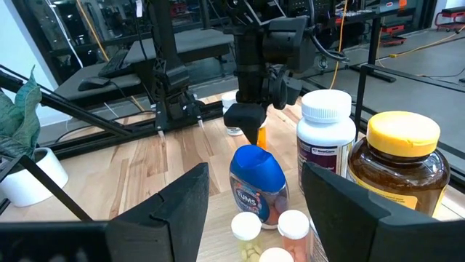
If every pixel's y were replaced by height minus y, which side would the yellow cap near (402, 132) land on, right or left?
right

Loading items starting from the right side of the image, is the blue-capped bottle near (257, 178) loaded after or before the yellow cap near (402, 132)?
after

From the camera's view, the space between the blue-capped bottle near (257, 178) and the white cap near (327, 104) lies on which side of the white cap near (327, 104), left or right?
left

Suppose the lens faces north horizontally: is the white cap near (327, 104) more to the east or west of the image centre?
east

